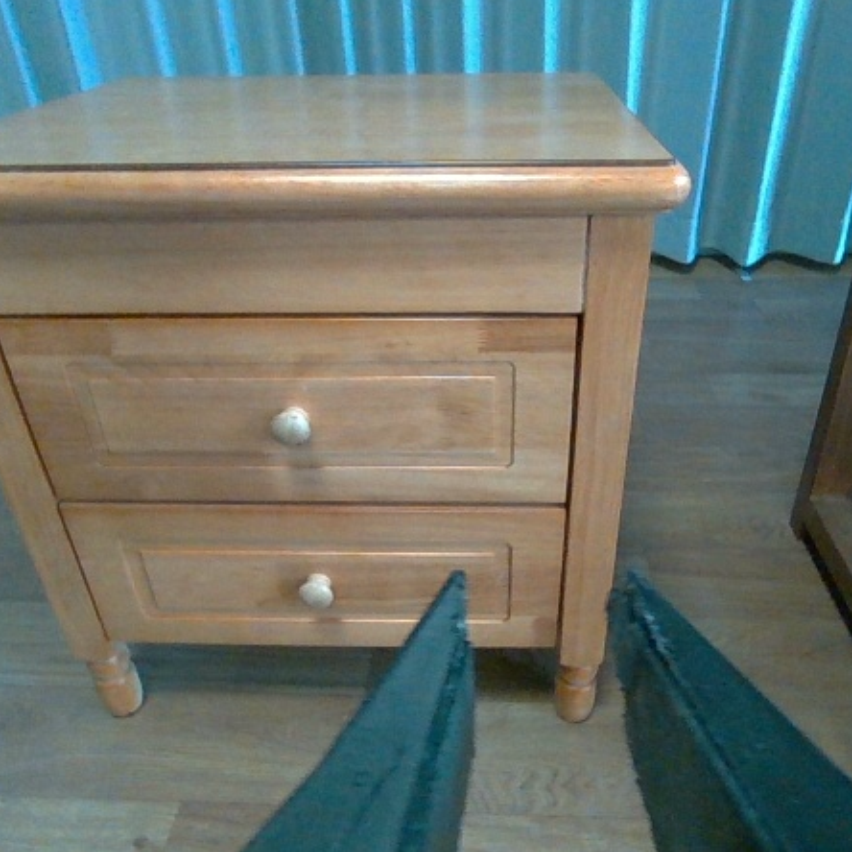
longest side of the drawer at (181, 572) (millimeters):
365
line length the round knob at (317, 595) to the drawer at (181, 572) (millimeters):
109
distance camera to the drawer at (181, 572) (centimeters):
58.5
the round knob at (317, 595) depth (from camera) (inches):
22.5
